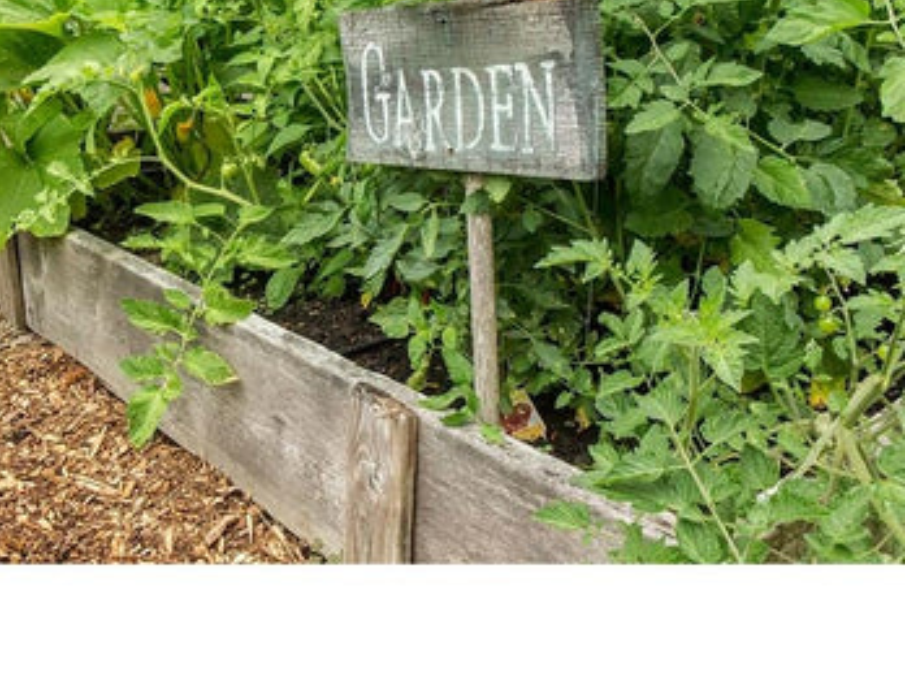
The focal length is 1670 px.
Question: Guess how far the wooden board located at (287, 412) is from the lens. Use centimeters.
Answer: 281.7 centimeters.

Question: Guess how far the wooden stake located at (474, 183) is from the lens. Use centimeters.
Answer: 244.0 centimeters.

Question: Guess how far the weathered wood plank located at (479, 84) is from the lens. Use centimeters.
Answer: 236.6 centimeters.

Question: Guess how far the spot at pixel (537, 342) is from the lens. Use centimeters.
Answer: 260.9 centimeters.

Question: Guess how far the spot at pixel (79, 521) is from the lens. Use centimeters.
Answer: 302.1 centimeters.

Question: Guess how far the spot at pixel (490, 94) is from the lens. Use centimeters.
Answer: 235.4 centimeters.

